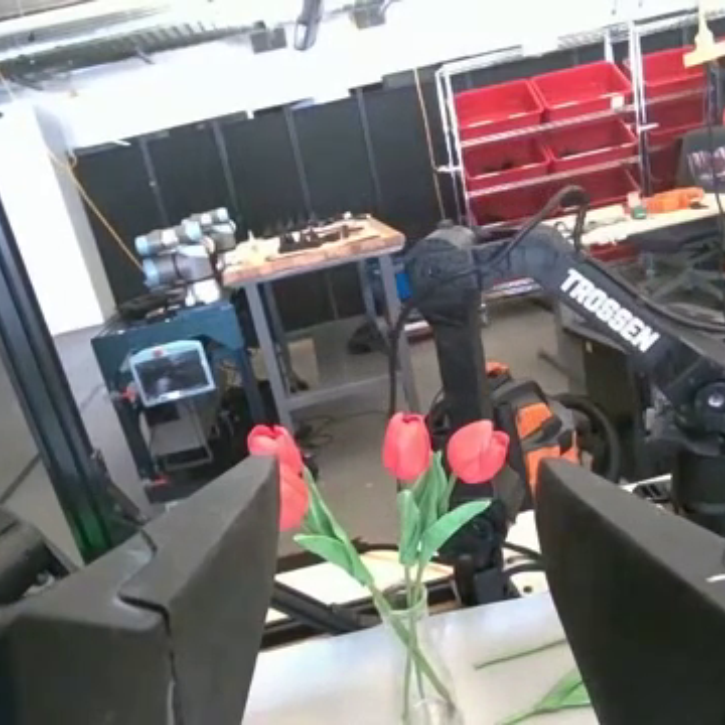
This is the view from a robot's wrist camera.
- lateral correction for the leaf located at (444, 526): right
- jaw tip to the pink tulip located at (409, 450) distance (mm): 364
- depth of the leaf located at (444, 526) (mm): 498
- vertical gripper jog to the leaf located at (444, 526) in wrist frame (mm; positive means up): -235
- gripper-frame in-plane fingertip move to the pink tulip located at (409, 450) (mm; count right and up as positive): [31, -166]
